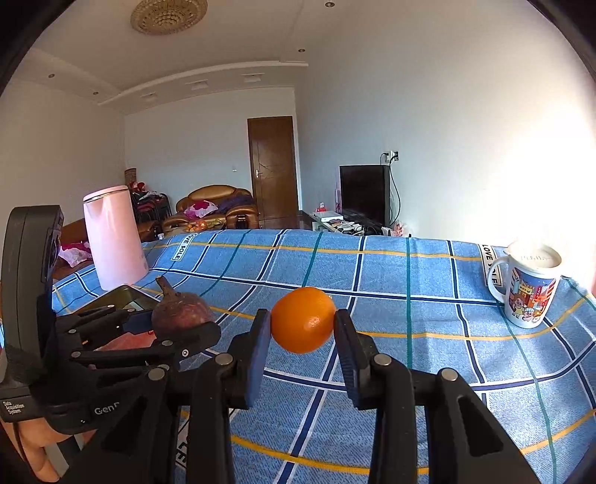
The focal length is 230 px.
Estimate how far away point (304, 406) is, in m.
0.161
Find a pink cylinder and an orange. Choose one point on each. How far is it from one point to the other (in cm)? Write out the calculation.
Pink cylinder: at (119, 257), depth ~ 37.1 cm
Orange: at (303, 315), depth ~ 11.3 cm
Offset across the image ~ 38.5 cm
Depth offset = 37.1 - 11.3 = 25.8 cm
Straight-line distance = sqrt(offset across the image**2 + depth offset**2) = sqrt(38.5**2 + 25.8**2) = 46.3 cm
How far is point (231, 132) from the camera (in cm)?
370.3
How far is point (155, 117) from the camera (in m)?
3.141
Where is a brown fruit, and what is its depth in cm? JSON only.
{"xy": [181, 311], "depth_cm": 14.0}
